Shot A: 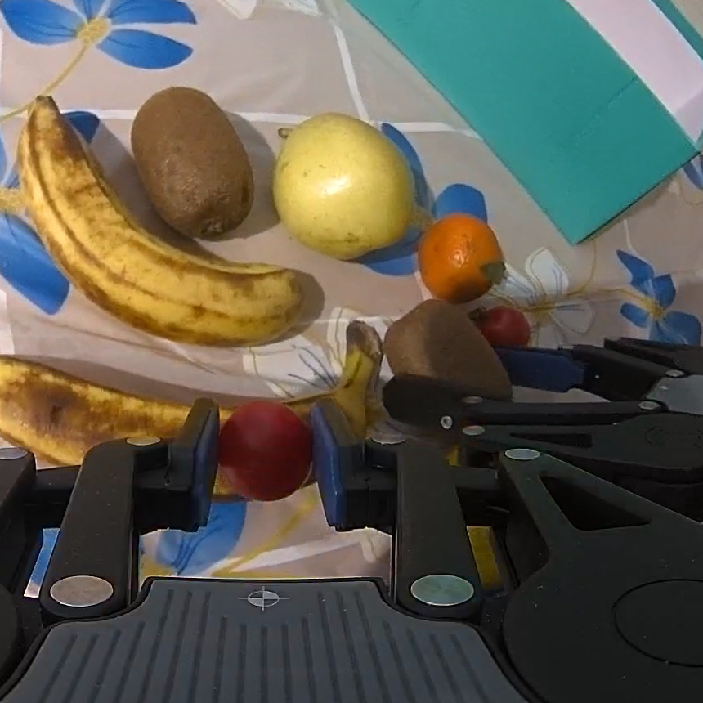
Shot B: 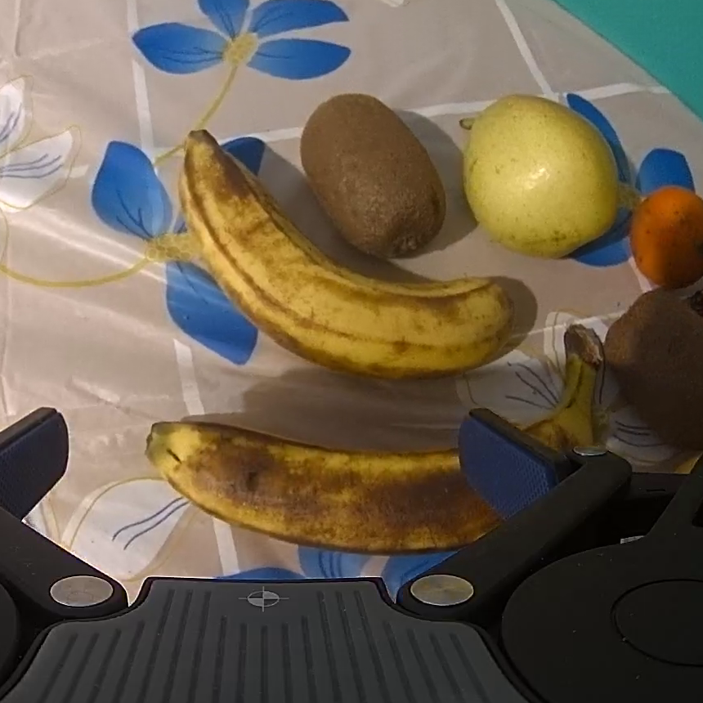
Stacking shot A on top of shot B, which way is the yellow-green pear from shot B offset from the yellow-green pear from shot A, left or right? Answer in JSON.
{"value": "right"}
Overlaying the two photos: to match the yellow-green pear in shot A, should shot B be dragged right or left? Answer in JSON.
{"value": "left"}
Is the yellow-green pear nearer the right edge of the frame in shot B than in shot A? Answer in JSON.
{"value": "yes"}
